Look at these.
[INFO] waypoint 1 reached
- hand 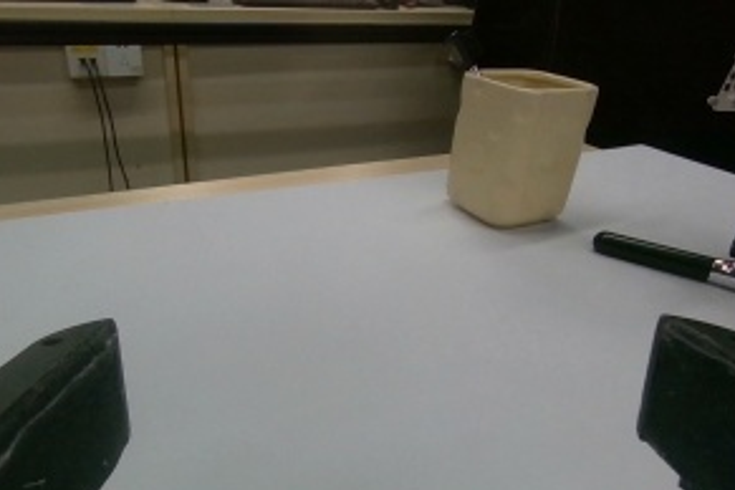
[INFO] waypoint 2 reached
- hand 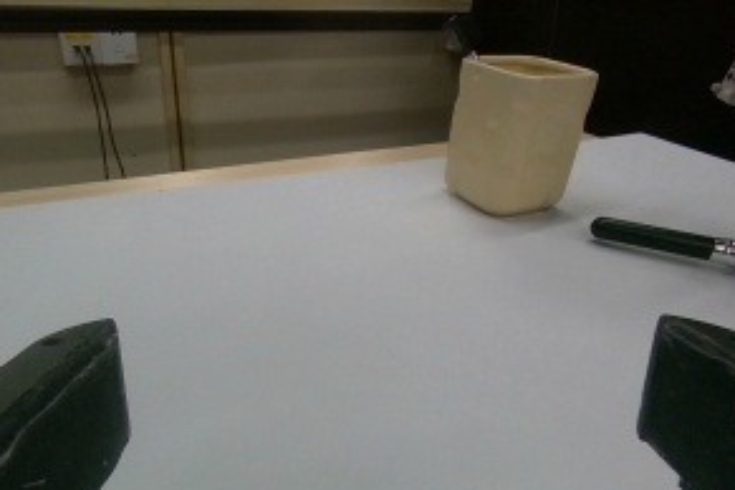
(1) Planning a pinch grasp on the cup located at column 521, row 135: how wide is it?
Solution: Roughly 0.099 m.
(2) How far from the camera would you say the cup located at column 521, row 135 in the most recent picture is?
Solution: Roughly 0.398 m.
